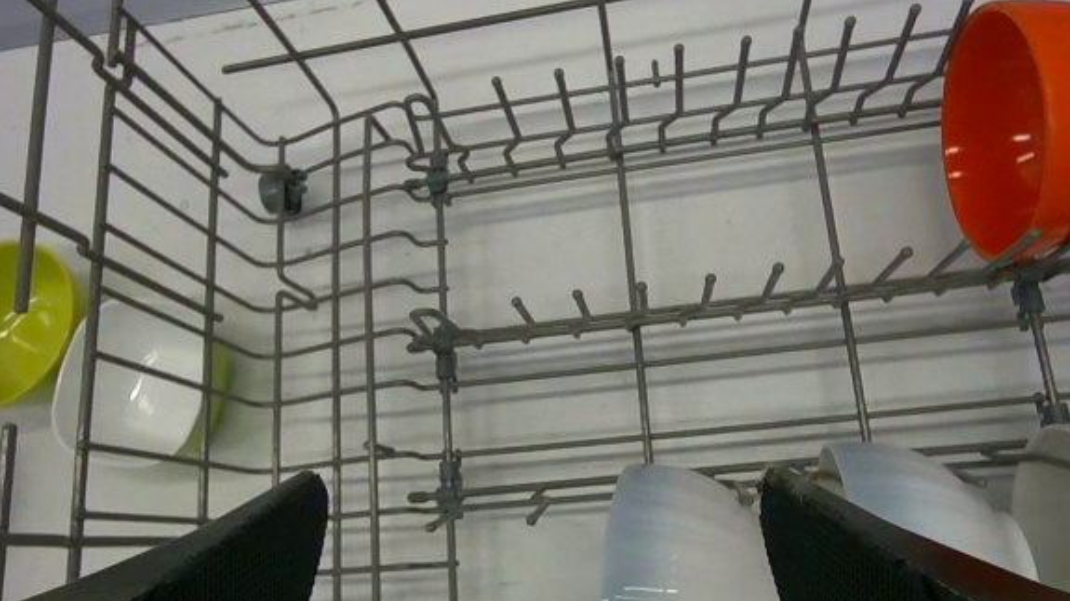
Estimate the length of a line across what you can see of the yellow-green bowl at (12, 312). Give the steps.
Physical size ≈ 10.8 cm
Opposite edges: (12, 240), (12, 402)
Apparent size = 402 − 240 = 162 px
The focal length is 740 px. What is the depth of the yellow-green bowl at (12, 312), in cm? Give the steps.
Distance = focal length × physical size / apparent size = 740 × 10.8 / 162 = 49.3 cm
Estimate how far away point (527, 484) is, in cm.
40.8
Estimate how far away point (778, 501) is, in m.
0.142
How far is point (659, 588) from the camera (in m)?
0.244
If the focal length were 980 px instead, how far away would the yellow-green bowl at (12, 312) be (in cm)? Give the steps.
Distance = focal length × physical size / apparent size = 980 × 10.8 / 162 = 65.3 cm
